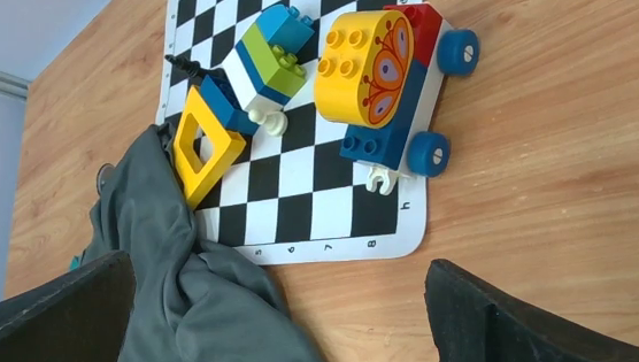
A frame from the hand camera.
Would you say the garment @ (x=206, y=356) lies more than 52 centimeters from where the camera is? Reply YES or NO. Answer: NO
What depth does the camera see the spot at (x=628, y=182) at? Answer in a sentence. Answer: The depth of the spot at (x=628, y=182) is 9.5 inches.
